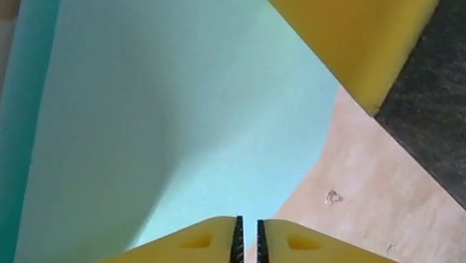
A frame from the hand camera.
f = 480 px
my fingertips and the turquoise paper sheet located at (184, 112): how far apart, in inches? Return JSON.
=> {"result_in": 1.2}
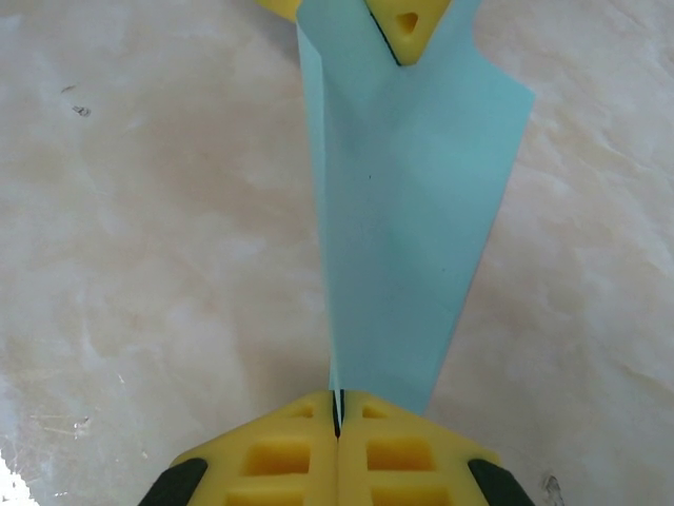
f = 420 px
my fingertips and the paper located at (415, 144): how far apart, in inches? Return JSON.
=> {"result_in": 3.6}
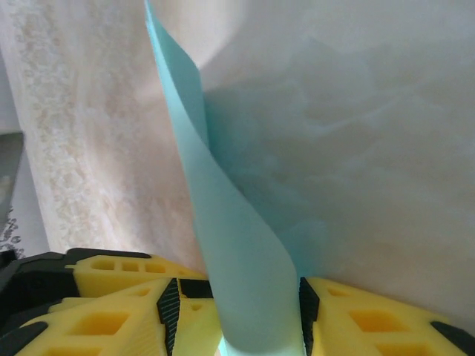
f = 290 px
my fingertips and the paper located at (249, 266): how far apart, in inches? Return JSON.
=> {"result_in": 0.7}
